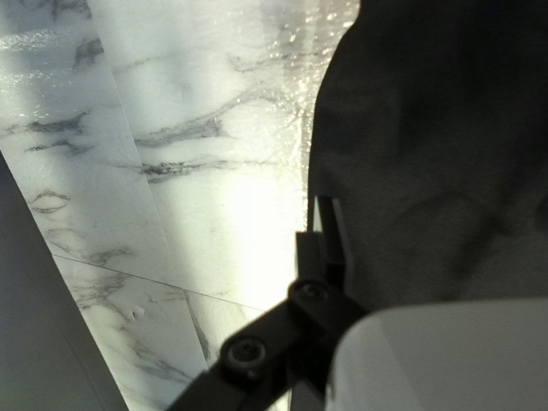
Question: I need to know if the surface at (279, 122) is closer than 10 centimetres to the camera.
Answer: Nope

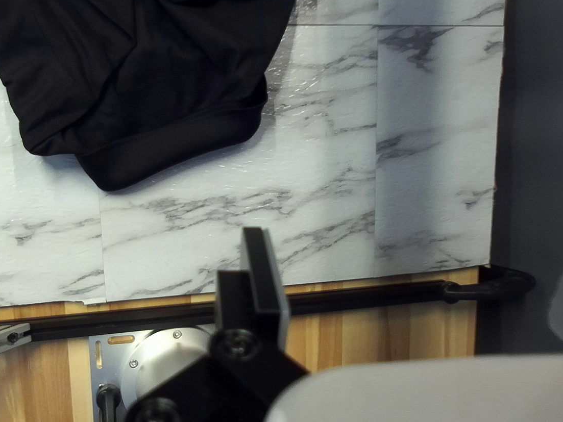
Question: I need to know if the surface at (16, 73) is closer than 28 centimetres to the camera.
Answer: Nope

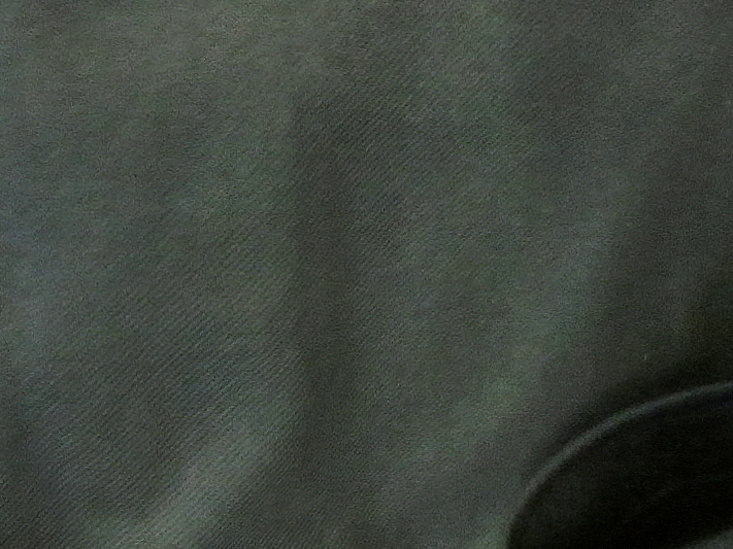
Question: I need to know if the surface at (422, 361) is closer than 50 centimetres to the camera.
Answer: Yep

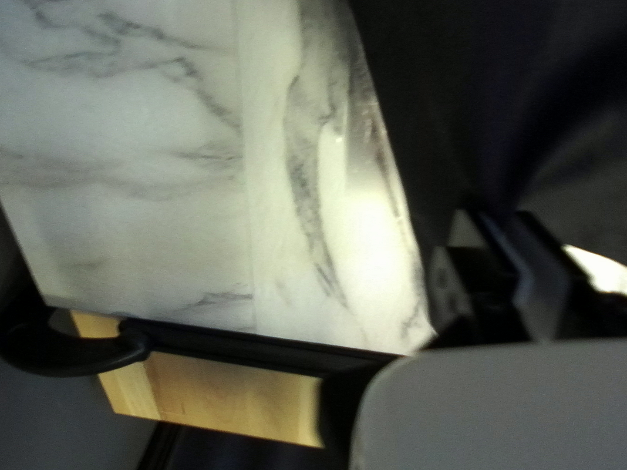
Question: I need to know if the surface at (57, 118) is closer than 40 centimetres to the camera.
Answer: Yep

